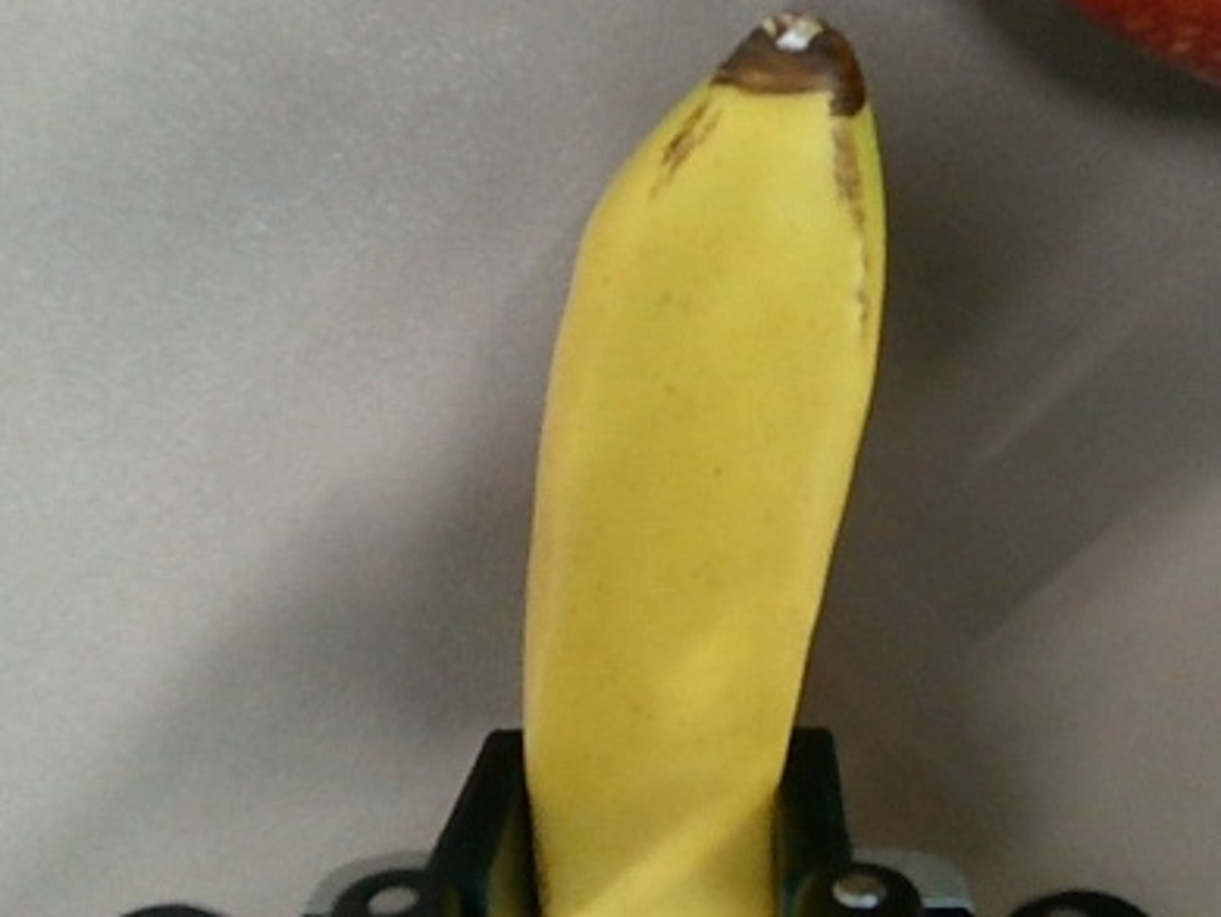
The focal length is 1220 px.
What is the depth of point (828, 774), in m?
0.145
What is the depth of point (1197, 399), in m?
0.163
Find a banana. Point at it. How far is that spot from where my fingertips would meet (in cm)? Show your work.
Where the fingertips would meet: pixel (660, 800), depth ≈ 16.4 cm
Banana: pixel (715, 352), depth ≈ 12.2 cm
Ahead = object depth - fingertip depth = 12.2 - 16.4 = -4.2 cm
Right of the fingertips ≈ 0.8 cm
Down from the fingertips ≈ -6.1 cm
Total distance = √(ahead² + right² + down²) = √((-4.2)² + 0.8² + (-6.1)²) = 7.4 cm
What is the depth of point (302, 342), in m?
0.151
